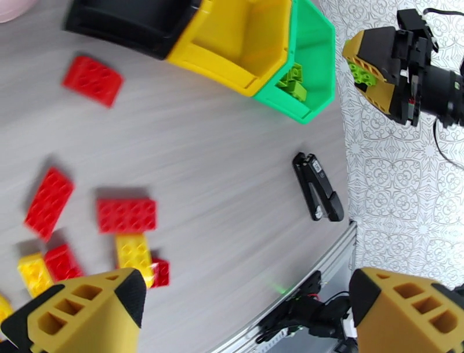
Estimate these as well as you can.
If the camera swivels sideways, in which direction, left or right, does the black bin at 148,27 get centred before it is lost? Left.
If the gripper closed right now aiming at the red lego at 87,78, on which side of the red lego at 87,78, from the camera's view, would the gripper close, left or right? Right.
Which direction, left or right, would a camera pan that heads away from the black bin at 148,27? Right.
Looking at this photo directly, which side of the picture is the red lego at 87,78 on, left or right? Left.
